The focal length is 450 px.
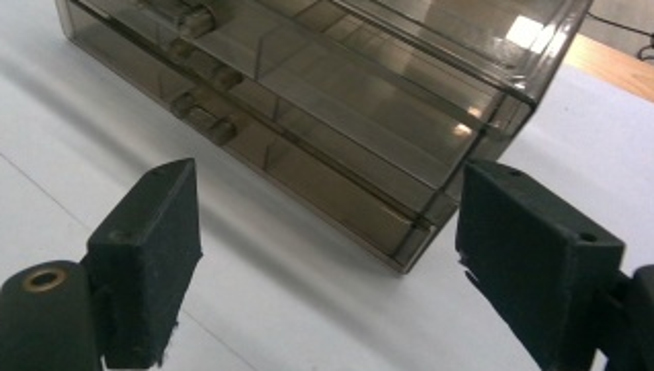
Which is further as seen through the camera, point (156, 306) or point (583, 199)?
point (583, 199)

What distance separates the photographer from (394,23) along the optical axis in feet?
0.436

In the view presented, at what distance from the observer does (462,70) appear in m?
0.128

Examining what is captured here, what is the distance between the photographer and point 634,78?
374 millimetres

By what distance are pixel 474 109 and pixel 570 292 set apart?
0.224 ft

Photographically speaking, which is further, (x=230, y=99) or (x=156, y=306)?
(x=230, y=99)

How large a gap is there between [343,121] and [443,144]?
37 millimetres

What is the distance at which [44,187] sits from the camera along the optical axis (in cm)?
19.1

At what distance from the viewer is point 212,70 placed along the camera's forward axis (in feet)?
0.623

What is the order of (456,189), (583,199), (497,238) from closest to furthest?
(497,238) < (456,189) < (583,199)

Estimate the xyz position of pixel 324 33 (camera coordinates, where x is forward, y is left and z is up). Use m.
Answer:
(0.144, 0.001, 0.050)

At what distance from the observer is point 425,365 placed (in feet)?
0.597

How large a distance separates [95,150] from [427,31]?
16.4cm

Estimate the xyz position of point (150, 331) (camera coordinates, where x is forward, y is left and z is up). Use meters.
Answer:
(0.071, 0.029, -0.024)

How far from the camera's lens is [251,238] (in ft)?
0.651

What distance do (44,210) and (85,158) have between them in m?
0.031

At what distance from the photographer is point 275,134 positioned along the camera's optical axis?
19.5 centimetres

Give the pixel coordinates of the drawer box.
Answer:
(306,50)
